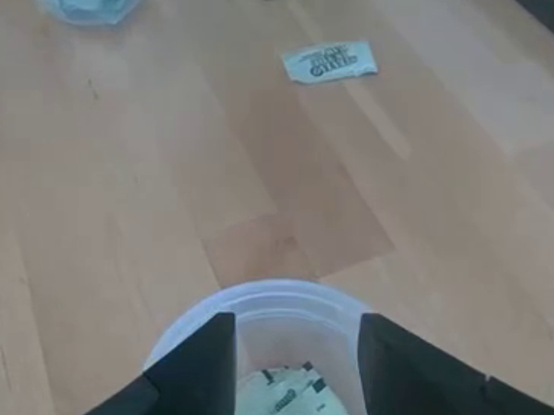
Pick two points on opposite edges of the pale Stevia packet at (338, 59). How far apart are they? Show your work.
True span ≈ 6.1 cm
Opposite edges: (286, 68), (372, 54)
Apparent span = sqrt((372 - 286)^2 + (68 - 54)^2) = 87 px
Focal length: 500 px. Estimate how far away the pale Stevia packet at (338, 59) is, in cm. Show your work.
Distance from the camera = focal length * true span / apparent span = 500 * 6.1 / 87 = 35.1 cm
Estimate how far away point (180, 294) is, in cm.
25.2
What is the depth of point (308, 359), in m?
0.222
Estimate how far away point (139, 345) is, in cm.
23.9
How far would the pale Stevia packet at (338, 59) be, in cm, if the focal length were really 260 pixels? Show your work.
Distance from the camera = focal length * true span / apparent span = 260 * 6.1 / 87 = 18.2 cm
